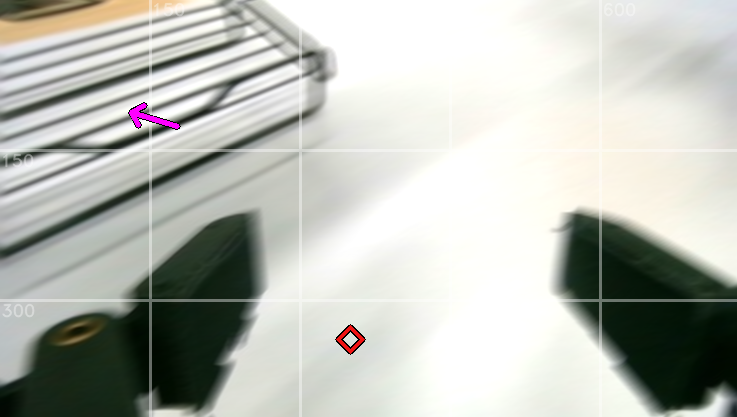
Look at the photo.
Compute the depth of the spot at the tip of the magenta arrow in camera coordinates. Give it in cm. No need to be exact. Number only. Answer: 24
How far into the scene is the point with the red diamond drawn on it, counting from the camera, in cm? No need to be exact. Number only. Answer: 16
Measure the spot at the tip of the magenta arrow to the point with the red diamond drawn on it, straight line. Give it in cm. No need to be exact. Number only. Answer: 20
